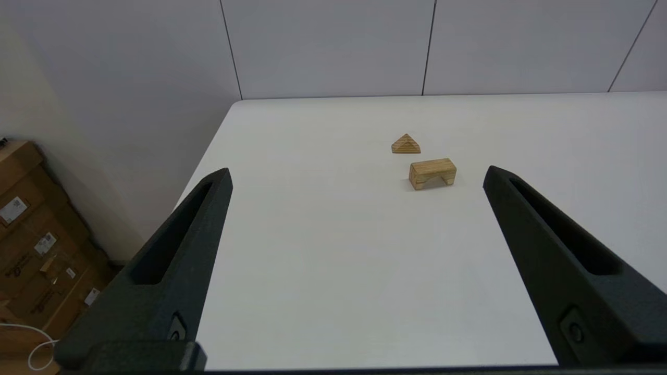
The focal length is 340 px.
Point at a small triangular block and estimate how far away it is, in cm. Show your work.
Position in the image: (406, 144)
Endpoints: (392, 143), (418, 143)
Span in the image = 418 − 392 = 26 px
Real span ≈ 4.2 cm
Distance = focal length × real span ÷ span in the image = 340 × 4.2 ÷ 26 = 54.9 cm
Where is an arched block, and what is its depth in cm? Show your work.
Position in the image: (432, 173)
Endpoints: (408, 177), (456, 170)
Span in the image = √((456 − 408)² + (177 − 170)²) = 49 px
Real span ≈ 6.8 cm
Distance = focal length × real span ÷ span in the image = 340 × 6.8 ÷ 49 = 47.2 cm
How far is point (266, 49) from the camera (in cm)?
66.6
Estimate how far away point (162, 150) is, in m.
0.83
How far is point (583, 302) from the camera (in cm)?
7.3
